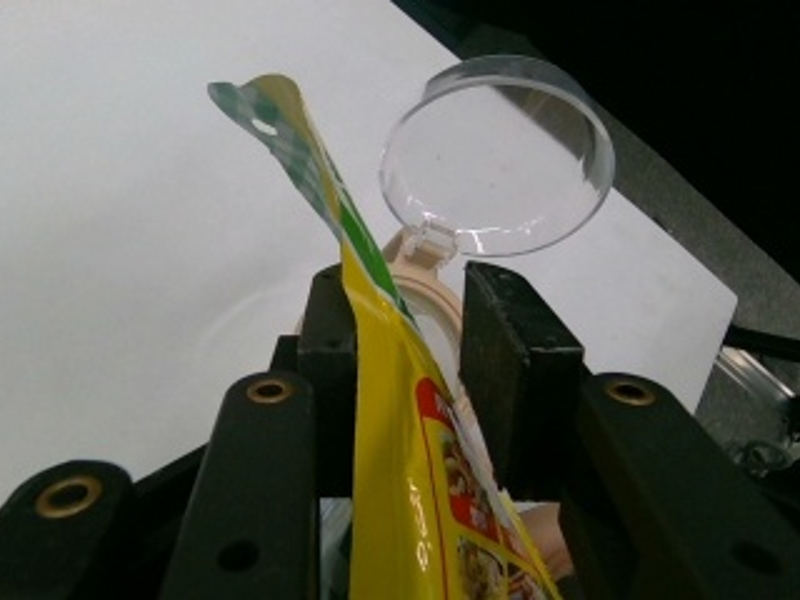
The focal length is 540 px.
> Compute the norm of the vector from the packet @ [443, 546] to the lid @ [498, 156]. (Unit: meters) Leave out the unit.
0.157
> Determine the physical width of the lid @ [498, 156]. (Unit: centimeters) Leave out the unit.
7.6
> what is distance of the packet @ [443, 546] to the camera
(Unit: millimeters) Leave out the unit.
68
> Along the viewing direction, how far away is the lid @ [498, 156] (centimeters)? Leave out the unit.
19.5
